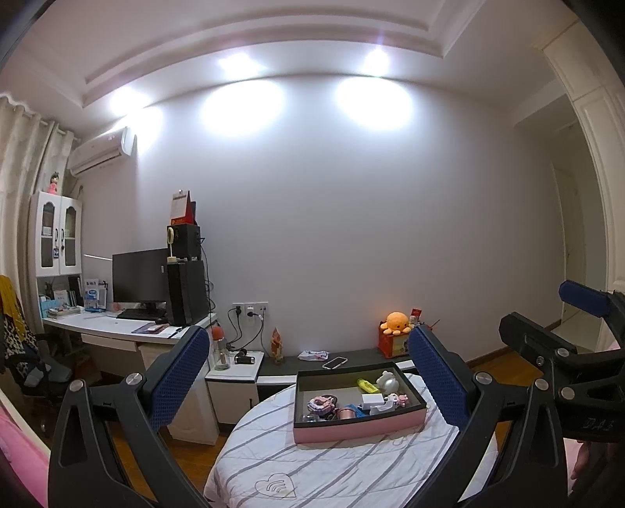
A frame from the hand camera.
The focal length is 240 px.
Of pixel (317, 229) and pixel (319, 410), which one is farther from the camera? pixel (317, 229)
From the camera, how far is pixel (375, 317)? 154 cm
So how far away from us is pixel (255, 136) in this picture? 151 cm
